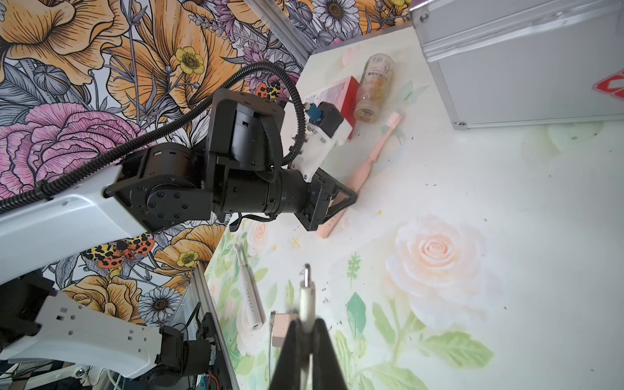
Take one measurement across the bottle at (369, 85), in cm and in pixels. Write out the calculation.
Physical size: about 5.3 cm
Edge pixels: (359, 83), (388, 91)
Size in pixels = sqrt((388 - 359)^2 + (91 - 83)^2) = 30 px
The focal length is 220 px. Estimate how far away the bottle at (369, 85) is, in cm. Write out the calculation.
Distance = focal length * physical size / size in pixels = 220 * 5.3 / 30 = 38.9 cm
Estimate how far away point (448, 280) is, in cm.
24.1
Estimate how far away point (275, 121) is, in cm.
21.6
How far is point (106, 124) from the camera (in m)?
0.512
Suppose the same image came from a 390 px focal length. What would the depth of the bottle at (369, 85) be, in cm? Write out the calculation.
Distance = focal length * physical size / size in pixels = 390 * 5.3 / 30 = 68.9 cm
